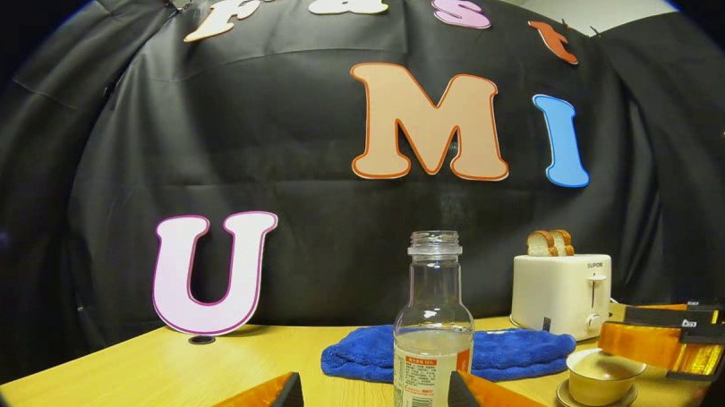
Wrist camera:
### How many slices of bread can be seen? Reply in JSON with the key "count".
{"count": 2}

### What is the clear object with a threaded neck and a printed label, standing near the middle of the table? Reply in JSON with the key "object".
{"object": "bottle"}

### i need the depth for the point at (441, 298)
~0.166 m

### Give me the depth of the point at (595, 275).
~0.299 m

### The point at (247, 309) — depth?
~0.462 m

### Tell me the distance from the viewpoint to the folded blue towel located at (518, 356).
~0.256 m

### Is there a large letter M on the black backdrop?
Yes, there is a large letter M on the black backdrop.

